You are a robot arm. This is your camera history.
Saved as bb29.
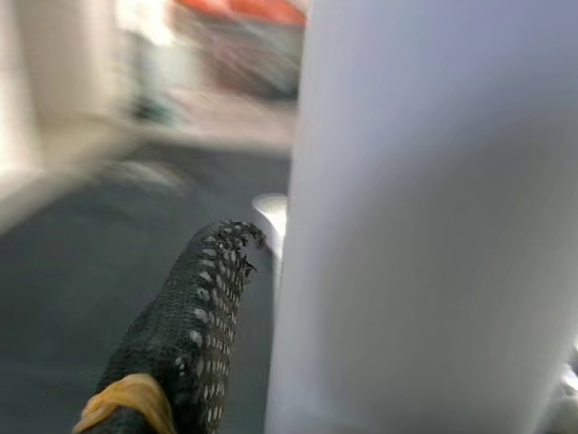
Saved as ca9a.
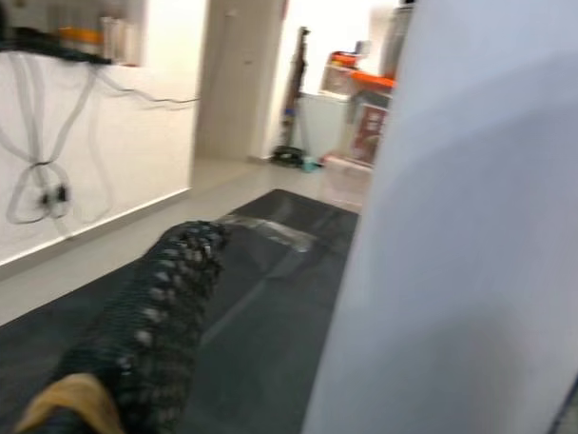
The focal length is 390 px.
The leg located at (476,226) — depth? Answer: 1.8 inches
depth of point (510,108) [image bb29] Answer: 1.8 inches
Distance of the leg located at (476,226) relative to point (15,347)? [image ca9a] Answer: 14.5 inches
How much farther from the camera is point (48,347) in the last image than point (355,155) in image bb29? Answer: 10.2 inches
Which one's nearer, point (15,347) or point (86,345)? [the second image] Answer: point (86,345)
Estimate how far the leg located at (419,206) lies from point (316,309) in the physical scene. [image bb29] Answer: 1.0 inches
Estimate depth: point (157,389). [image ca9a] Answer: 2.7 inches
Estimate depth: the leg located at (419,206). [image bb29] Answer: 2.0 inches
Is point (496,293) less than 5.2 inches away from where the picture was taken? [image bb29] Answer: yes
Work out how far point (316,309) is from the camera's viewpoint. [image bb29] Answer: 2.5 inches
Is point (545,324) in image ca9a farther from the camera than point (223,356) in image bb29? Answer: no
